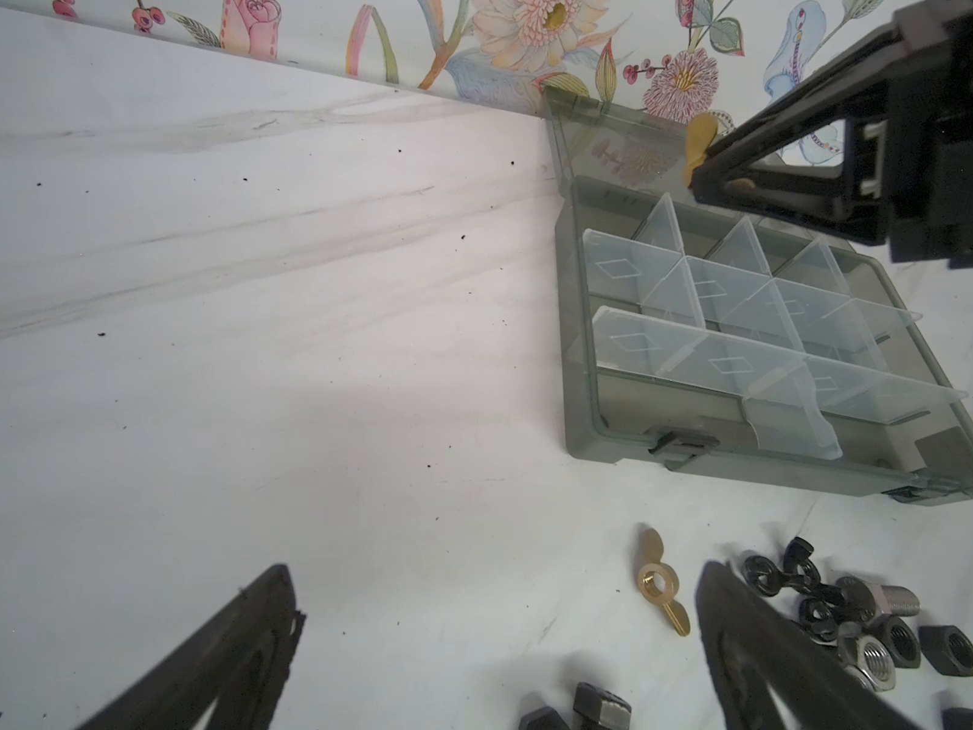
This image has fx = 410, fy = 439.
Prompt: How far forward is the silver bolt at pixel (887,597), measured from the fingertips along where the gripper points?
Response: around 3.5 inches

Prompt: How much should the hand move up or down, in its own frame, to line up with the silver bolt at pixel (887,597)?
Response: down: 5.4 inches

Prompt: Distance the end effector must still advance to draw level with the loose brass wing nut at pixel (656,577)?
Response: around 3.4 inches

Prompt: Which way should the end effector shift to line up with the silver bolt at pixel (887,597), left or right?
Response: right

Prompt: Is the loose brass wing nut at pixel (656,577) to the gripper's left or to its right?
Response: right

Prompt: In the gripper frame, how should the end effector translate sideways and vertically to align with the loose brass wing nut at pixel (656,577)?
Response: right: 3.4 inches and down: 4.5 inches

